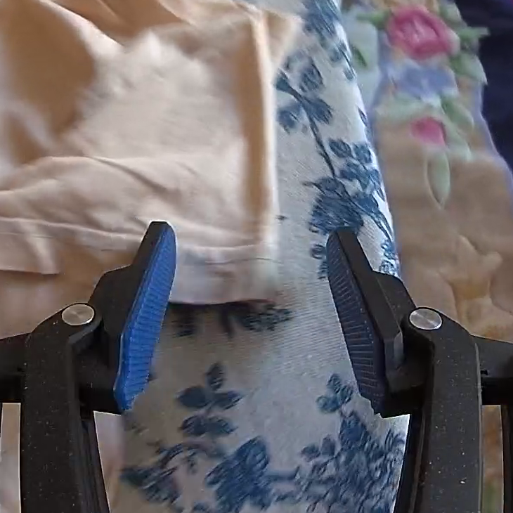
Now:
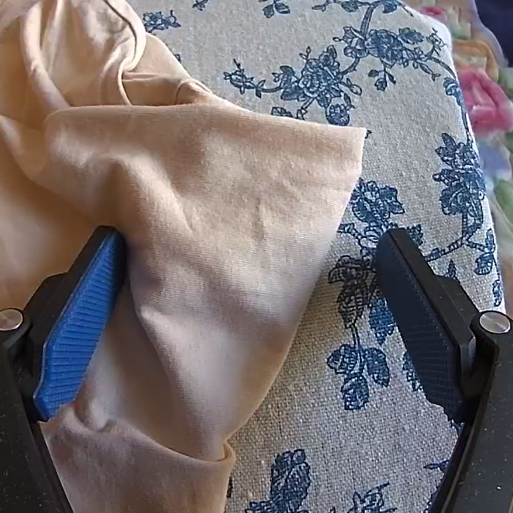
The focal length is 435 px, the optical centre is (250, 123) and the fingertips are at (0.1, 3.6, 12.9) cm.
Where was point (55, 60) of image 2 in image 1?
out of view
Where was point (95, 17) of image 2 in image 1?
out of view
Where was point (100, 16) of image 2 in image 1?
out of view
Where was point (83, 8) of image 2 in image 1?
out of view
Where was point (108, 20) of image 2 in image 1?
out of view
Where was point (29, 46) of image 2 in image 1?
out of view
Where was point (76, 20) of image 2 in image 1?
out of view
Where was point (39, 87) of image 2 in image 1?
[37, 7]
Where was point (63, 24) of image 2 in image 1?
out of view
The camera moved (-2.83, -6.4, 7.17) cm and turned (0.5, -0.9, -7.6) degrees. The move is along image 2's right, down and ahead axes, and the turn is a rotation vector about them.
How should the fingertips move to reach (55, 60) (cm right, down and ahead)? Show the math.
Match in image 1: out of view, so can't triangulate
Estimated depth ≈ 15.2 cm
Right of the camera ≈ -7.4 cm
Down from the camera ≈ -2.4 cm
Offset = (right, down, depth) - fingertips = (-7.4, -2.4, 15.2) - (0.1, 3.6, 12.9) = (-7.5, -6.0, 2.3) cm
Would the fingertips close on that exact spot? no
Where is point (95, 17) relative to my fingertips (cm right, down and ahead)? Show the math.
Match in image 1: out of view, so can't triangulate
Estimated depth ≈ 17.1 cm
Right of the camera ≈ -6.5 cm
Down from the camera ≈ -4.5 cm
Offset = (right, down, depth) - fingertips = (-6.5, -4.5, 17.1) - (0.1, 3.6, 12.9) = (-6.6, -8.1, 4.2) cm
Would the fingertips close on that exact spot? no
